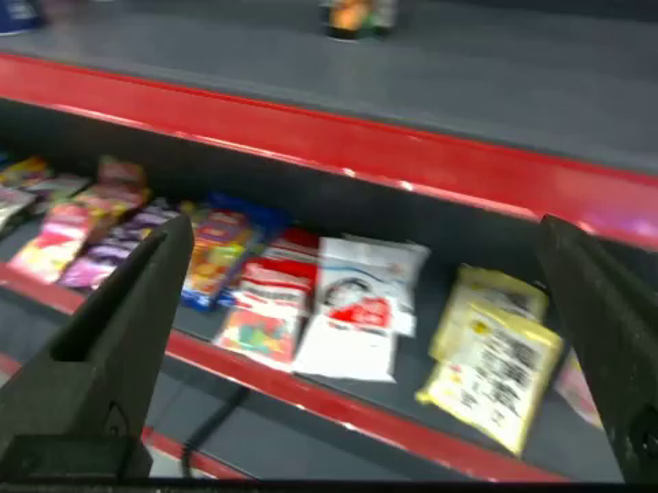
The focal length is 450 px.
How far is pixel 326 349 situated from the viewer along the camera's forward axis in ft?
2.15

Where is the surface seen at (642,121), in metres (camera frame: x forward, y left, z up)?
(0.314, -0.218, 0.087)

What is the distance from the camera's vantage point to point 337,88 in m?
0.35

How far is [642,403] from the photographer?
0.271 feet

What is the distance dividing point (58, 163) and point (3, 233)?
255mm

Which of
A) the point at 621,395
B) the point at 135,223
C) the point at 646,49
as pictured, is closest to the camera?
the point at 621,395

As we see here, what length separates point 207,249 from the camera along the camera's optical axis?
78.4cm

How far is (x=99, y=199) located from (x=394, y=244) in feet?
1.97

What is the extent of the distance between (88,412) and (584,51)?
487mm

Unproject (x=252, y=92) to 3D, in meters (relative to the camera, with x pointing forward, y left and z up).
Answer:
(0.347, 0.057, 0.118)

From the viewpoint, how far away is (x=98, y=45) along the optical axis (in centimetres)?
43.8

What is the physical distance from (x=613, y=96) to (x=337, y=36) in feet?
0.80

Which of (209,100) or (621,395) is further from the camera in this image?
(209,100)

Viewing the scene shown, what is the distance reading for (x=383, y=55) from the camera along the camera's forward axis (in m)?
0.41

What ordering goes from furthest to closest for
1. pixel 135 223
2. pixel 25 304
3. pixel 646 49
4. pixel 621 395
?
1. pixel 25 304
2. pixel 135 223
3. pixel 646 49
4. pixel 621 395

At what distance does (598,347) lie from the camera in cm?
9.8

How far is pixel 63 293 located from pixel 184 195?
12.15 inches

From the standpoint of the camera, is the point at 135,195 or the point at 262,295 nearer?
the point at 262,295

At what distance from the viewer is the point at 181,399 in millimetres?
1065

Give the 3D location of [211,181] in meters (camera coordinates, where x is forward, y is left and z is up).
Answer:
(0.902, 0.231, 0.128)

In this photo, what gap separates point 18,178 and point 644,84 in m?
1.14

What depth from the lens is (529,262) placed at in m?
0.73

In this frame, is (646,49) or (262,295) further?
(262,295)
